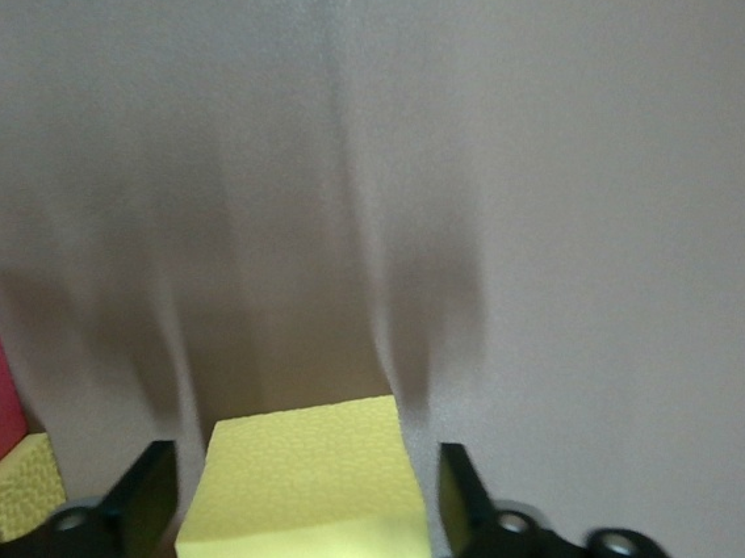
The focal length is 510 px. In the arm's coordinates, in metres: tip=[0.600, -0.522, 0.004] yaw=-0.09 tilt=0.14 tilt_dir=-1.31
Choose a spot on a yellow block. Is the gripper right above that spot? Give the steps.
Yellow block: pixel (306, 506)
Going straight down, the gripper lands at: (307, 463)
Offset right in the picture ≈ 0.001 m
Offset up in the picture ≈ 0.020 m, after correcting for the viewing angle (in raw pixels, the point is below the landing spot)
Picture right, in the arm's axes = (cos(yaw), sin(yaw)) = (cos(-0.09), sin(-0.09)) = (0.996, -0.090)
Picture up, in the arm's axes = (-sin(yaw), cos(yaw)) = (0.090, 0.996)
Move = offset right · picture right + offset up · picture up = 0.001 · (0.996, -0.090) + 0.020 · (0.090, 0.996) = (0.003, 0.020) m
Goal = tip + move = (0.600, -0.522) + (0.003, 0.020) = (0.603, -0.502) m
Length of the move = √(0.003² + 0.020²) = 0.02022 m
Lined up (within 0.02 m)? 0.02022 ≥ 0.02, so no
